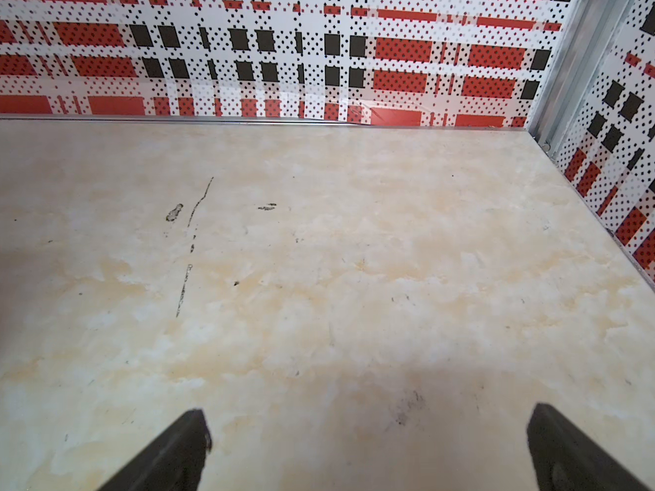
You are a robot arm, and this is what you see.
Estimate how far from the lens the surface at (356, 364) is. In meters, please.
0.202 m

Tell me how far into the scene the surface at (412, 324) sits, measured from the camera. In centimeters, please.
22.0 cm

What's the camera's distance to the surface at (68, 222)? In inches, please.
11.5 in

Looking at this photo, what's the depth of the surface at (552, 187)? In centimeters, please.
31.7 cm

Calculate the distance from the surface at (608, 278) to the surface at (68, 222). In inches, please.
17.1 in

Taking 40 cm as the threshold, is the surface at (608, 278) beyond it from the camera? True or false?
False

